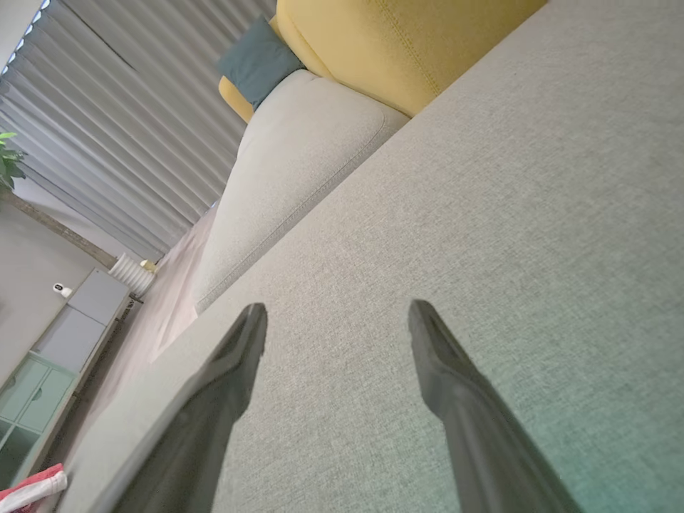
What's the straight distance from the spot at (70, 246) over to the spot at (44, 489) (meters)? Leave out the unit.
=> 3.58
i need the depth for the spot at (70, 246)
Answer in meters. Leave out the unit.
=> 3.21
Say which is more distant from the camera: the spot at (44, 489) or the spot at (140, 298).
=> spot at (140, 298)
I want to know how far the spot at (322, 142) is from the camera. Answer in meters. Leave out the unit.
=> 0.68
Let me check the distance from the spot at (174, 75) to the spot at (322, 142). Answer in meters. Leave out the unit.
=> 3.31
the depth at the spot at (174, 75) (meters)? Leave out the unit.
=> 3.26
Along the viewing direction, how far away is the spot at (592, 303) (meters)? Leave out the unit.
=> 0.14
